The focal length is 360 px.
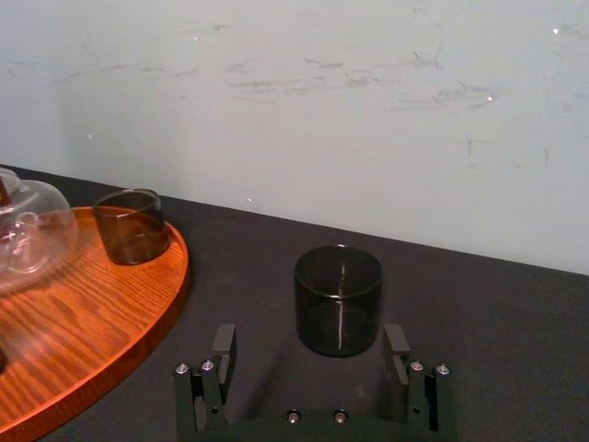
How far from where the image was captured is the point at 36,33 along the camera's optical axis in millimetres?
530

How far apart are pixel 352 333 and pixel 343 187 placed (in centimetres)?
20.9

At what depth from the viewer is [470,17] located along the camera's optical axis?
302mm

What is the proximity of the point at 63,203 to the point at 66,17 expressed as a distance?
294mm

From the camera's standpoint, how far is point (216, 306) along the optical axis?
321 millimetres

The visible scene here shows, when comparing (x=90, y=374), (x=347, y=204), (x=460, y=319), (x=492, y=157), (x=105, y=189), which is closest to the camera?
(x=90, y=374)

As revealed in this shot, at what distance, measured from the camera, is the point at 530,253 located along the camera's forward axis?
1.206 feet

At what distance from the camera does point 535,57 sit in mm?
296

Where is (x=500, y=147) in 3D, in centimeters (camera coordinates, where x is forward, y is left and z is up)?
(33.6, -19.0, 7.4)

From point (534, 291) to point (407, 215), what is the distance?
0.462 ft

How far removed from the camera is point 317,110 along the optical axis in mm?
396

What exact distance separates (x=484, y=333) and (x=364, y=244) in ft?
0.52

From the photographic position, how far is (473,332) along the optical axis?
0.28m

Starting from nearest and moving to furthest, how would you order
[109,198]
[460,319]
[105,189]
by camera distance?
[460,319] → [109,198] → [105,189]

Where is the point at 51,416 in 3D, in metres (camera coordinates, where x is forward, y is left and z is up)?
(0.218, 0.149, -0.115)

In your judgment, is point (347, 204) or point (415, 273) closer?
point (415, 273)

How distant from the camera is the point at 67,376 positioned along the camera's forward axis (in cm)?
25.6

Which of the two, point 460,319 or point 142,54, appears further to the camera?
point 142,54

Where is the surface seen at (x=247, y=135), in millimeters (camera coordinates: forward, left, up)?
(450, 62, 113)

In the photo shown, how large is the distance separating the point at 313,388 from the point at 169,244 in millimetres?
241

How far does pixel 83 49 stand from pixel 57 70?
77mm

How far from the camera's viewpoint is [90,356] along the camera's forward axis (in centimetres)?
27.1

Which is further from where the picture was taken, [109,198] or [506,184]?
[109,198]
